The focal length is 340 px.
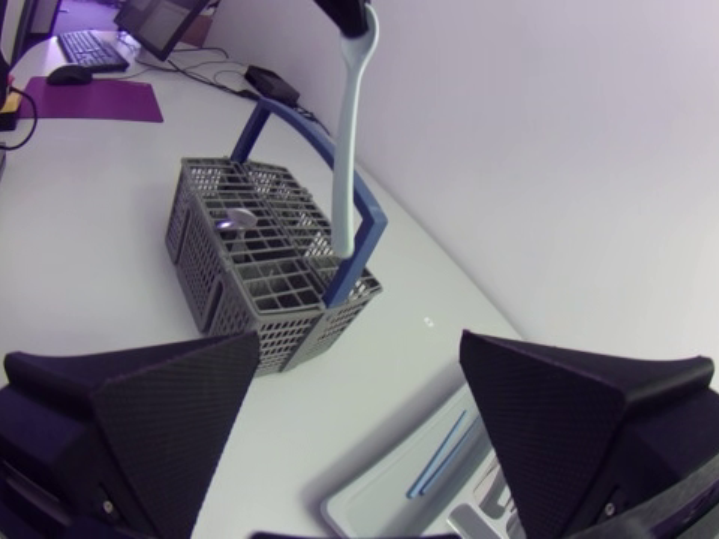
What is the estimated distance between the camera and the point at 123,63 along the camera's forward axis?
2.053 ft

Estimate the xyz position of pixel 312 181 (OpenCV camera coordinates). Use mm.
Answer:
(-102, -188, 714)

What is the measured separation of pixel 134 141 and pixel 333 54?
31.14 inches

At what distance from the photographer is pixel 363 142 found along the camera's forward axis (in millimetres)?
959

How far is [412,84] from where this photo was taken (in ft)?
2.701

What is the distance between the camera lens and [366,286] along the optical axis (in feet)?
1.074

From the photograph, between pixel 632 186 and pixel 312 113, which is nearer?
pixel 632 186

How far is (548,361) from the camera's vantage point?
0.061 metres

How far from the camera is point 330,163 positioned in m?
0.257

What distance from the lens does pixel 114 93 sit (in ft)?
1.796

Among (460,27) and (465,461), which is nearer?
(465,461)

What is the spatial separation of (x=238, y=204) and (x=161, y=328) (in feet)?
0.495

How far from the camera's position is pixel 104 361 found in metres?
0.048

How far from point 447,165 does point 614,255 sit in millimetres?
457

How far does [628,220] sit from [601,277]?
0.443 ft

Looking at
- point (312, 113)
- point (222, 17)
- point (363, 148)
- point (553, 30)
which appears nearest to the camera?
point (553, 30)

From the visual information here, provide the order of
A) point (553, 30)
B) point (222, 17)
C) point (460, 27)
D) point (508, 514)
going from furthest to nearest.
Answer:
point (222, 17), point (460, 27), point (553, 30), point (508, 514)

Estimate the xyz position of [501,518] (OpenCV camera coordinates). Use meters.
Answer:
(0.150, 0.271, 0.270)

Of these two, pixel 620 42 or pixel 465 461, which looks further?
pixel 620 42

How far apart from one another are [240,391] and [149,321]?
0.278 meters

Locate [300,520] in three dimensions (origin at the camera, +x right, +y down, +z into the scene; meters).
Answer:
(-0.052, 0.220, 0.236)

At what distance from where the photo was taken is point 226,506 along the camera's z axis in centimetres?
21.4

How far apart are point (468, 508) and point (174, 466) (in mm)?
336
